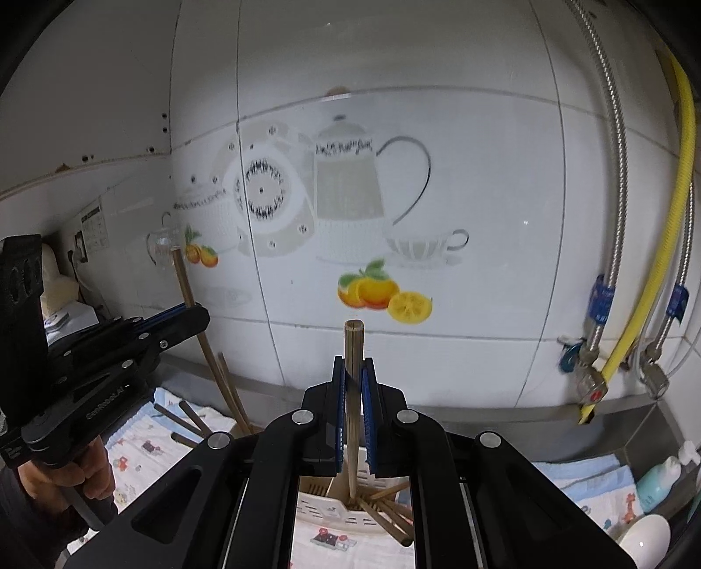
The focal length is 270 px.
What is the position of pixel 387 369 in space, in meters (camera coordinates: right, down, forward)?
(0.046, 0.086, 0.314)

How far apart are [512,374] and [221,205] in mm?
399

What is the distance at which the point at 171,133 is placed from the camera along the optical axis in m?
0.253

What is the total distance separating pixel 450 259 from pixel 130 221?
0.494 meters

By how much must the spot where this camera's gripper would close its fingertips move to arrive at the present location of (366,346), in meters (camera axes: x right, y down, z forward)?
(0.018, 0.019, 0.178)

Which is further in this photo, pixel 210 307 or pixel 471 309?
pixel 210 307

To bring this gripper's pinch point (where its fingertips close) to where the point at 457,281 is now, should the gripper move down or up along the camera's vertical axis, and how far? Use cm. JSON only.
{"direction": "up", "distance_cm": 5.2}

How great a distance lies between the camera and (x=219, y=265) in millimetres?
318

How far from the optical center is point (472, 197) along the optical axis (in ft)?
0.688

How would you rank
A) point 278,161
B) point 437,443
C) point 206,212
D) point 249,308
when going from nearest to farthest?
1. point 437,443
2. point 278,161
3. point 206,212
4. point 249,308

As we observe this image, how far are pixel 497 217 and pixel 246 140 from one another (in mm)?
263

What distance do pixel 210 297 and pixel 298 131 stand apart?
0.251 meters

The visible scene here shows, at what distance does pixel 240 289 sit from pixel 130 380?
0.794 ft

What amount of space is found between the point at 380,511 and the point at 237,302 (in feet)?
0.985

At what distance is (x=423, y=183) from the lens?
0.217m

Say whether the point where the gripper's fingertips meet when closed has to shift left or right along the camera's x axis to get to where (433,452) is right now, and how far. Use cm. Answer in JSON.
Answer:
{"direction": "right", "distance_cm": 2.2}

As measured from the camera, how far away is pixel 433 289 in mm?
257

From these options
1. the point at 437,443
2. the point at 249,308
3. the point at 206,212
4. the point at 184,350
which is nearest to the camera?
the point at 437,443

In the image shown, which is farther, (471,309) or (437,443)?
(471,309)

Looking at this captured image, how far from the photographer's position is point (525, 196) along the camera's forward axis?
19.3 centimetres

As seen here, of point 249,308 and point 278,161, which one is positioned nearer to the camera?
point 278,161

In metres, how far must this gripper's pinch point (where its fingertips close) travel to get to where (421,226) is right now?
0.160

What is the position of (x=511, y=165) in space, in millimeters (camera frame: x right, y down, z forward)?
(143, -117, 186)

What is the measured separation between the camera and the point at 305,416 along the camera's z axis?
0.079 m

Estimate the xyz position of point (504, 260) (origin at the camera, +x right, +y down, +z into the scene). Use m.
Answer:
(0.146, -0.035, 0.224)

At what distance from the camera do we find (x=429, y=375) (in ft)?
0.991

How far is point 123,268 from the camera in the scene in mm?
397
